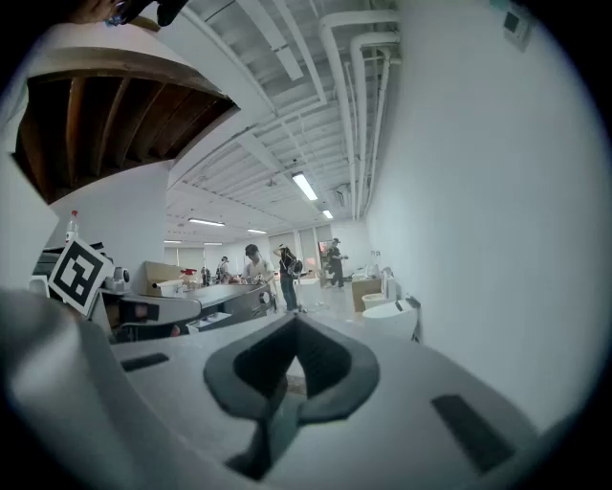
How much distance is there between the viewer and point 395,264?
225.8 centimetres

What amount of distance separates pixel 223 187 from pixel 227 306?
278.6 cm

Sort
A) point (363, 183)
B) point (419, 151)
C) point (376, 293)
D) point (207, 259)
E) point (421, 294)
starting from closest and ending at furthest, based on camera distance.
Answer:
point (419, 151), point (421, 294), point (376, 293), point (363, 183), point (207, 259)

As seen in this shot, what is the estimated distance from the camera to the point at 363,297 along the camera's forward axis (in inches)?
96.14

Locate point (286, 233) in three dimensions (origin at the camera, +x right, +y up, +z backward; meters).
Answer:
(-0.465, 0.435, -5.516)

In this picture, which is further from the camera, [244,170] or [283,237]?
[283,237]

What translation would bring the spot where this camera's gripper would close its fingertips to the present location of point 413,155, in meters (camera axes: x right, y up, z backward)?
(1.039, 0.859, -0.866)

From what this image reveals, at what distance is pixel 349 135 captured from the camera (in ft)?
4.347

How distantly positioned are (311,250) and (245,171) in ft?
11.784

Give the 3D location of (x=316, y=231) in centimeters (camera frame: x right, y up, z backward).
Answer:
(65.1, 52.9, -533.0)

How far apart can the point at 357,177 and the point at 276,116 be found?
1.957 meters

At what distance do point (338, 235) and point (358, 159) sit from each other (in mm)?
3306

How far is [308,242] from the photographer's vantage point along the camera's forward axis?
530.4cm

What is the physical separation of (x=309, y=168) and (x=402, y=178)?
1.540 meters

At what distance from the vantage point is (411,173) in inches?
44.03

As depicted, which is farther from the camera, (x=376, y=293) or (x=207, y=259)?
(x=207, y=259)

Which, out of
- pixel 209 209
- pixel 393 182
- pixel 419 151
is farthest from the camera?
pixel 209 209

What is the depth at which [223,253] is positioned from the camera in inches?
208.26

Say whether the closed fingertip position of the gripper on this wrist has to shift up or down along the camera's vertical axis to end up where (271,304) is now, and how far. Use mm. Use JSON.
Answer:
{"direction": "down", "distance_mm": 308}

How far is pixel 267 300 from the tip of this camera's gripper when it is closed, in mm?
751

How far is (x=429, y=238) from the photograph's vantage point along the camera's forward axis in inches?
40.82

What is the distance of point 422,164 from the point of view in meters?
0.886

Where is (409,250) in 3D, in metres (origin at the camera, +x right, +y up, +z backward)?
(1.399, -0.062, -1.559)

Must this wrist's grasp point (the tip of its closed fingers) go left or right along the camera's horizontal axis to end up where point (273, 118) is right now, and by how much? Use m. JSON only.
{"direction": "left", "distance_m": 0.228}

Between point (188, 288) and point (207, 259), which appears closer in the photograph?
point (188, 288)

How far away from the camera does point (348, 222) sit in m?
4.895

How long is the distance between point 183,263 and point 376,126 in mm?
6393
